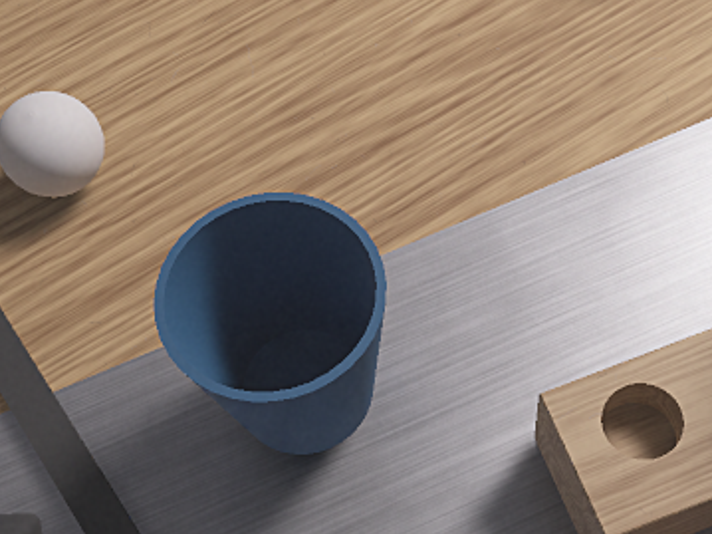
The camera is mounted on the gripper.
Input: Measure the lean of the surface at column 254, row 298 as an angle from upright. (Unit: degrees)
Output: 8
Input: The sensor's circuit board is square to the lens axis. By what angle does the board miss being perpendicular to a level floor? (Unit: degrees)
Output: 61
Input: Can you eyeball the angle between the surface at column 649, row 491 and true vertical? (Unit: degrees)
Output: 90
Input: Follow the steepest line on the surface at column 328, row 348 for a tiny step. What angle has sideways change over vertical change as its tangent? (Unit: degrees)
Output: 89
